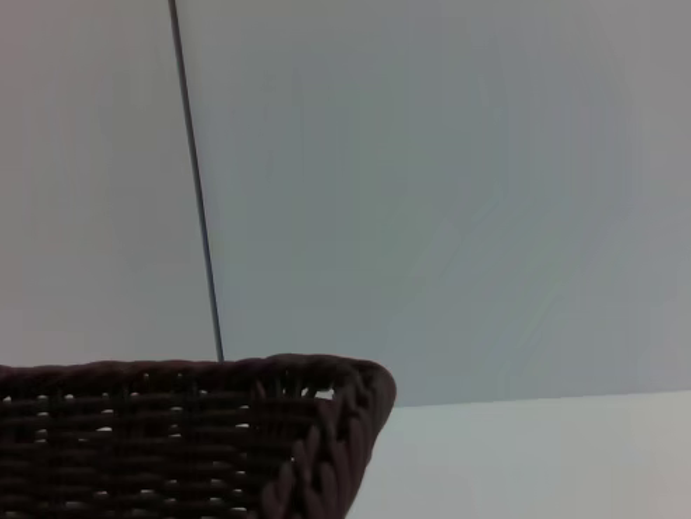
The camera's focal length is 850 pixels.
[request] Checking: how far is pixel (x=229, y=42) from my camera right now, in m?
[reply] It's about 0.450 m away.
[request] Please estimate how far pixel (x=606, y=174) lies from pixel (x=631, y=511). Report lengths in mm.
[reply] My estimate is 169 mm.
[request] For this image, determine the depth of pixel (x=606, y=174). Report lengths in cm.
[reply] It's roughly 44.0 cm from the lens.
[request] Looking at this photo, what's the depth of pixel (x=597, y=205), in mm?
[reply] About 444 mm.
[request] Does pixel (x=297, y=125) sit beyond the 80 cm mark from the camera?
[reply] no
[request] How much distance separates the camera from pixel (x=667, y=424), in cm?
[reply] Its depth is about 45.0 cm.
